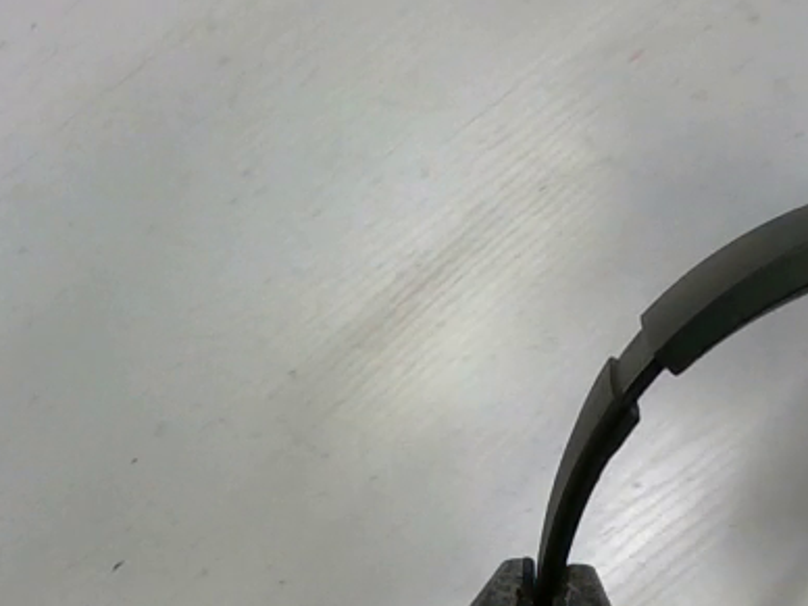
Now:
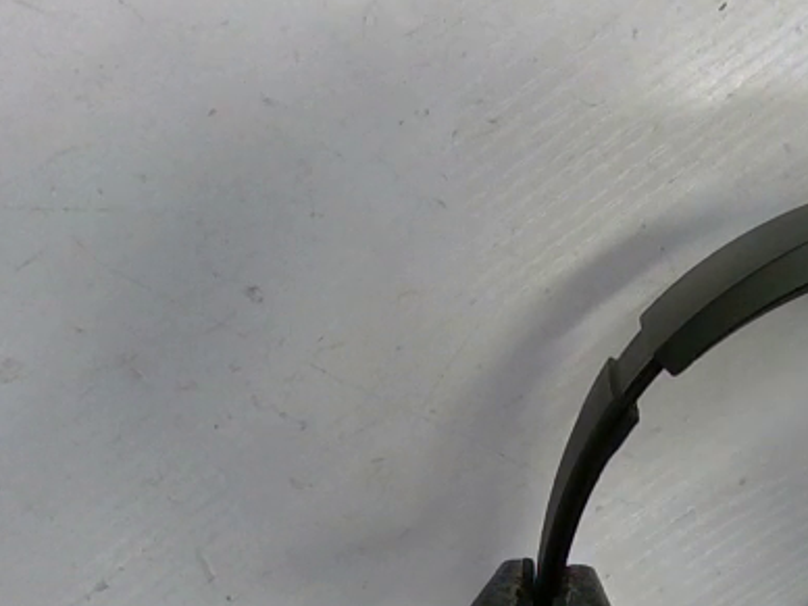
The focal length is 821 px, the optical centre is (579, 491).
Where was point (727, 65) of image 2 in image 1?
[554, 219]
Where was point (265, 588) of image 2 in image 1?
[305, 575]
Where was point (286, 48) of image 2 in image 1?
[304, 245]
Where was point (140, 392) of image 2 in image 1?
[229, 440]
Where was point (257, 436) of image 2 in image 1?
[296, 465]
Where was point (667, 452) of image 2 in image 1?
hidden
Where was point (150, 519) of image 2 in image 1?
[234, 524]
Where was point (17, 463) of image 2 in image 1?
[161, 488]
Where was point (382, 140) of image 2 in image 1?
[357, 284]
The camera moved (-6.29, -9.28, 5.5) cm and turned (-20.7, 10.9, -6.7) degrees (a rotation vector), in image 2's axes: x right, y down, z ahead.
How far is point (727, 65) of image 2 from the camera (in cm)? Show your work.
Match in image 1: (554, 219)
Lens distortion: small
With the camera's turn undone = (554, 219) rotated by (20.7, -10.9, 6.7) degrees = (430, -199)
Disparity in x = 430 - 727 = -297 px
Pixels from centre = 430 - 579 = -149 px
Depth = (focal length * move right - pixels from centre * move ahead) / disparity = (821 * (-6.29) - (-149) * 5.5) / (-297) = (-5164.09 - (-819.5)) / (-297) = -4344.59 / (-297) = 14.6 cm
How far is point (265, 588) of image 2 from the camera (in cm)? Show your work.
Match in image 1: (305, 575)
Lens distortion: small
With the camera's turn undone = (305, 575) rotated by (20.7, -10.9, 6.7) degrees = (111, 219)
Disparity in y = 219 - 588 = -369 px
Pixels from centre = 219 - 491 = -272 px
Depth = (focal length * move down - pixels from centre * move ahead) / disparity = (821 * (-9.28) - (-272) * 5.5) / (-369) = (-7618.88 - (-1496)) / (-369) = -6122.88 / (-369) = 16.6 cm
